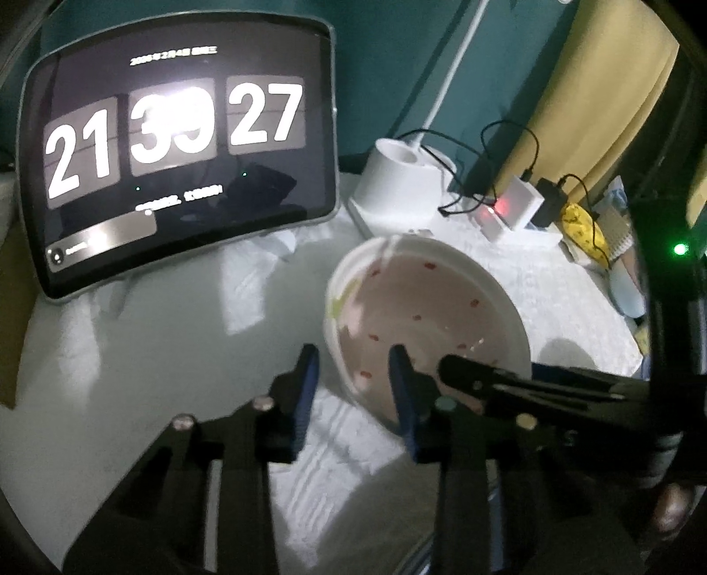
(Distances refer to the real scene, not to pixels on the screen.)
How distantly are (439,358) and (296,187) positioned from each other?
160mm

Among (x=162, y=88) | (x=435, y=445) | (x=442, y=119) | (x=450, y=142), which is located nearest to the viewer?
(x=435, y=445)

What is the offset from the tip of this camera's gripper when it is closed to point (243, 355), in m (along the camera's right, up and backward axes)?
(-0.062, -0.006, -0.014)

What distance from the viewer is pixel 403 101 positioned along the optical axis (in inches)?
8.55

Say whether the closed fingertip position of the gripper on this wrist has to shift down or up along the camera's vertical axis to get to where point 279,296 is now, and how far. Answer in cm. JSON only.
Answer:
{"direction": "up", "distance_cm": 2.7}

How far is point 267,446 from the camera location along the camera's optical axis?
6.5 centimetres

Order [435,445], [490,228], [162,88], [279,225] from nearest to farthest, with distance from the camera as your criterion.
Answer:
[435,445]
[162,88]
[279,225]
[490,228]

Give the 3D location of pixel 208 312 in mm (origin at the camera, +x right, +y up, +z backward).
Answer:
(-89, -17, -153)

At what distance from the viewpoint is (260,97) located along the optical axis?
0.483 ft

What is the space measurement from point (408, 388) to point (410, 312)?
0.096m

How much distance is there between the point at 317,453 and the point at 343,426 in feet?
0.072

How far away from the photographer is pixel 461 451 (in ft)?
0.185

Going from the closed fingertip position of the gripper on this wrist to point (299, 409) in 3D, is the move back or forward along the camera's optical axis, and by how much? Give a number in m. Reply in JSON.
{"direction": "back", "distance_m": 0.050}

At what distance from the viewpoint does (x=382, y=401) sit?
145 millimetres

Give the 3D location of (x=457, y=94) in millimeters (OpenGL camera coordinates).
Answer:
(111, 198, -215)

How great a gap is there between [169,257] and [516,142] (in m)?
0.418

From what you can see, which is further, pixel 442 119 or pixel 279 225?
pixel 442 119

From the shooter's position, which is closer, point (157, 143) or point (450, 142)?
point (157, 143)

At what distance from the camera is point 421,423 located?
0.074 m

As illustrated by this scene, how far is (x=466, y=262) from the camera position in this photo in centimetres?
16.1

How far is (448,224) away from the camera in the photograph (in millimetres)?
287

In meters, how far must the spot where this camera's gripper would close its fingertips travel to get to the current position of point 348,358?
0.018

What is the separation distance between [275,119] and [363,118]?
11.4 centimetres

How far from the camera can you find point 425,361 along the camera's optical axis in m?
0.170

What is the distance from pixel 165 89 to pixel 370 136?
20.3 cm

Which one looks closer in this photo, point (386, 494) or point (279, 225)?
point (386, 494)

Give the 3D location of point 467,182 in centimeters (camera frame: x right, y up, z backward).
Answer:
(16.0, 14.2, -33.0)
